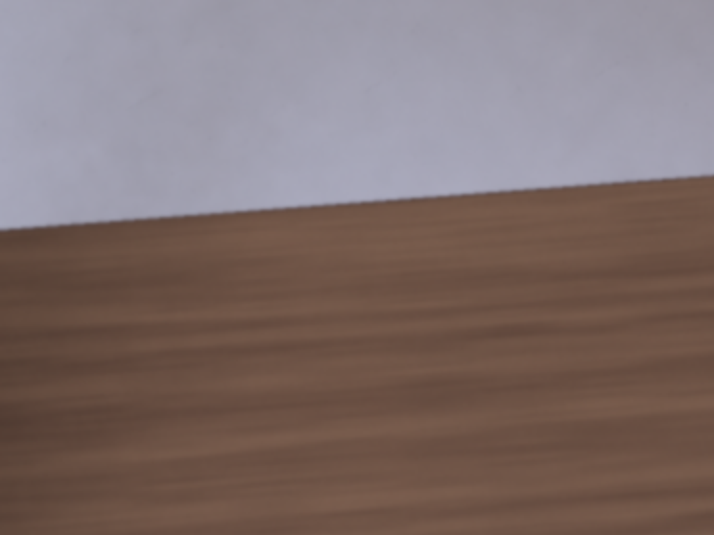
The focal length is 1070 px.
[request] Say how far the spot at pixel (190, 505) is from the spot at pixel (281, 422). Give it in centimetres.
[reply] ~2.8 cm
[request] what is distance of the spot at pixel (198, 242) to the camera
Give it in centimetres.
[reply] ~27.1 cm
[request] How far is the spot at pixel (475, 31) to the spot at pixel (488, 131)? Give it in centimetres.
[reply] ~13.8 cm
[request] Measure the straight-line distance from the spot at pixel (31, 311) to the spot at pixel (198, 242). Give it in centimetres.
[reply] ~4.4 cm
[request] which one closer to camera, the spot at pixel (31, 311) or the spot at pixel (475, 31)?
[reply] The spot at pixel (31, 311)
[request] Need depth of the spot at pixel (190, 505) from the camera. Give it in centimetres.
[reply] ~24.2 cm
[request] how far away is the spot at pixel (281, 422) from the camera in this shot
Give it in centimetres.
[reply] ~25.1 cm
